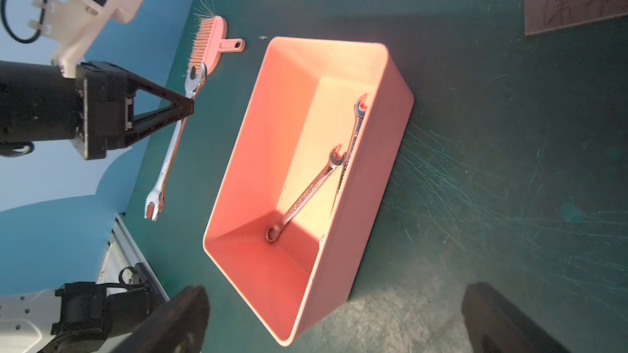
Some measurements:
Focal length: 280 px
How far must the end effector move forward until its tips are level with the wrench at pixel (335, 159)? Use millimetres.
~220 mm
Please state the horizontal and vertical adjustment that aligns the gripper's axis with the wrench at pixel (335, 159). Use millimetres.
right by 8 mm, then down by 59 mm
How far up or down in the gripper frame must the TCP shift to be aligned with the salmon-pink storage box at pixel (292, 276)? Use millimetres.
down by 162 mm
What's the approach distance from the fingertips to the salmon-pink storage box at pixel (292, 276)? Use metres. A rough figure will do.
~0.15 m
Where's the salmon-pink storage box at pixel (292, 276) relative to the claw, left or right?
left
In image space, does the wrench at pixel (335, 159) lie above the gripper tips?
yes
